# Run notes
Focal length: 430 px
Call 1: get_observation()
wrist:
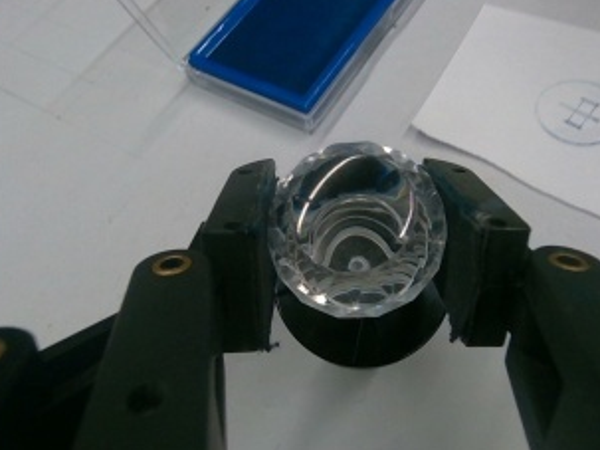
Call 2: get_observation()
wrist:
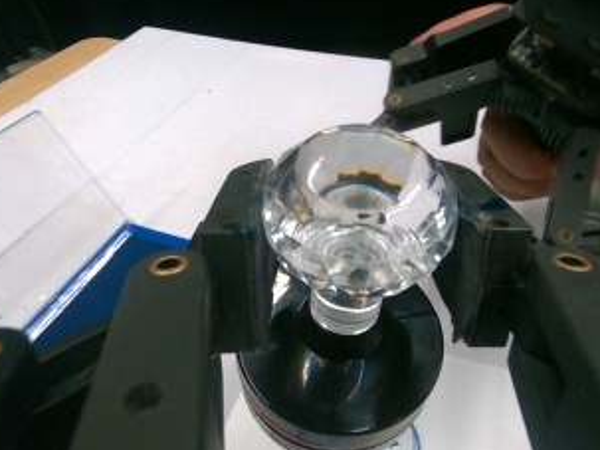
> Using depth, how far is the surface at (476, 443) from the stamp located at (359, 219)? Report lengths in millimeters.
171 mm
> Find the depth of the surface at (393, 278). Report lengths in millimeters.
78 mm
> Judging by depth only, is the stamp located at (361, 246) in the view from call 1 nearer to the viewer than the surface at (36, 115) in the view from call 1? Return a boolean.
true
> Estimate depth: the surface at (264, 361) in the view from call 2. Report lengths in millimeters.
107 mm
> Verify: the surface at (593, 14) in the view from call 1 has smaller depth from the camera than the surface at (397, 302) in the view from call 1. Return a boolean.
false
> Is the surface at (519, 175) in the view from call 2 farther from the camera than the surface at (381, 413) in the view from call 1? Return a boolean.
true
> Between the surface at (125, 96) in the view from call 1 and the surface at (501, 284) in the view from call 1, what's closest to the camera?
the surface at (501, 284) in the view from call 1
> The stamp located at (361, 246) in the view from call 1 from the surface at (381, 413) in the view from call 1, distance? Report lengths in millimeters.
89 mm
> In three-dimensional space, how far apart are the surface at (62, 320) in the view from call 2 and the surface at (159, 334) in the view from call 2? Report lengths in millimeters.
208 mm
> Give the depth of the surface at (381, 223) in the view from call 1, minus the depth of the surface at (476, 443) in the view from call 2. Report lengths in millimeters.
-95 mm
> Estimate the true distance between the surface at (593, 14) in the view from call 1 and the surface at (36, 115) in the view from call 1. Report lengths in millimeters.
324 mm
